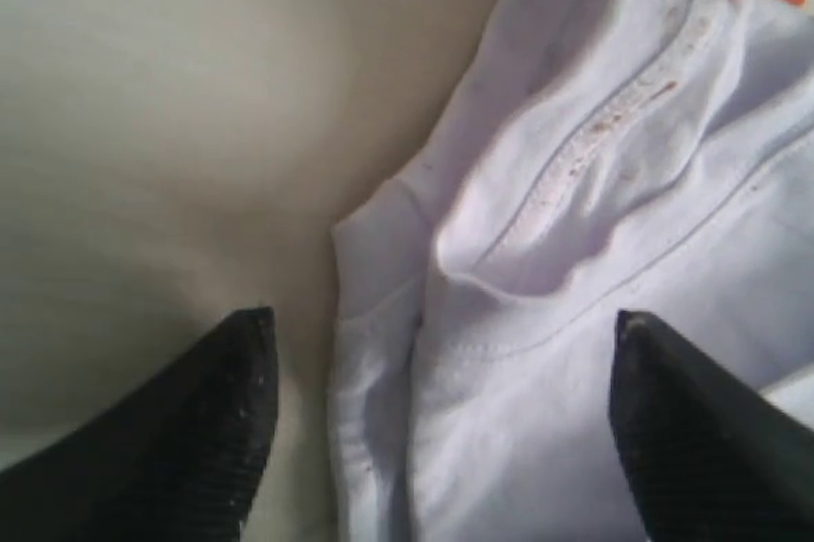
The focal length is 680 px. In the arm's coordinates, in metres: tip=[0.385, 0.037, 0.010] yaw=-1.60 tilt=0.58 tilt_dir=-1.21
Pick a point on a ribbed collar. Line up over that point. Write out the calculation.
Ribbed collar: at (612, 110)
Spot straight below the gripper: (399, 323)
Gap right in the picture ≈ 0.038 m
Gap up in the picture ≈ 0.042 m
Picture right, in the arm's axes = (cos(yaw), sin(yaw)) = (cos(-1.60), sin(-1.60)) = (-0.029, -1.000)
Picture up, in the arm's axes = (-sin(yaw), cos(yaw)) = (1.000, -0.029)
Move = gap right × picture right + gap up × picture up = 0.038 × (-0.029, -1.000) + 0.042 × (1.000, -0.029) = (0.041, -0.039) m
Target = tip + move = (0.385, 0.037) + (0.041, -0.039) = (0.426, -0.002) m
Distance to move = √(0.041² + (-0.039)²) = 0.057 m
Lined up already (within 0.02 m)? 0.057 ≥ 0.02, so no
